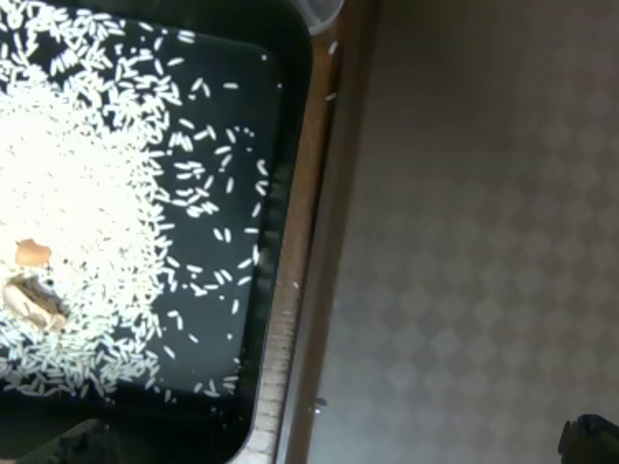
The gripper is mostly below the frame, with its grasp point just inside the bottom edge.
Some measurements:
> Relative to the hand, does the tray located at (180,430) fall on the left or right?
Left.
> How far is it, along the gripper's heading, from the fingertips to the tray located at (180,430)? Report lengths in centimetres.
10.7 centimetres.
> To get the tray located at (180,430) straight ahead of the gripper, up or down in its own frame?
Down.
